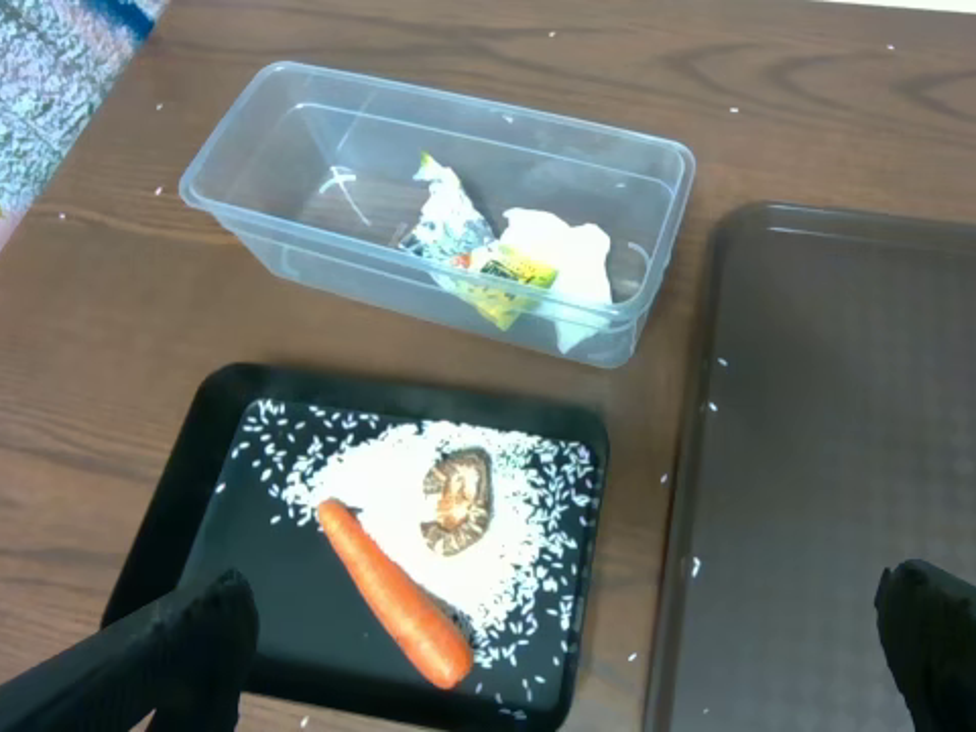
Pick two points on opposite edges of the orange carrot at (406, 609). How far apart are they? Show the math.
True size ≈ 13.7 cm
Opposite edges: (321, 503), (461, 678)
Size in the image = √((461 − 321)² + (678 − 503)²) = 224 px
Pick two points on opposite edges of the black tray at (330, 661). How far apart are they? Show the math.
True size ≈ 27.1 cm
Opposite edges: (147, 515), (588, 578)
Size in the image = √((588 − 147)² + (578 − 515)²) = 445 px
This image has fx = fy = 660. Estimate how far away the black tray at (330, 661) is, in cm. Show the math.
Distance from the camera = focal length × true size / size in the image = 660 × 27.1 / 445 = 40.2 cm
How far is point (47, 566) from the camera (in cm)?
42.2
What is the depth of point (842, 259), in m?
0.479
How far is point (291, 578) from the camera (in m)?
0.405
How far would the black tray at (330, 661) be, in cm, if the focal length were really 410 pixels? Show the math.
Distance from the camera = focal length × true size / size in the image = 410 × 27.1 / 445 = 25.0 cm
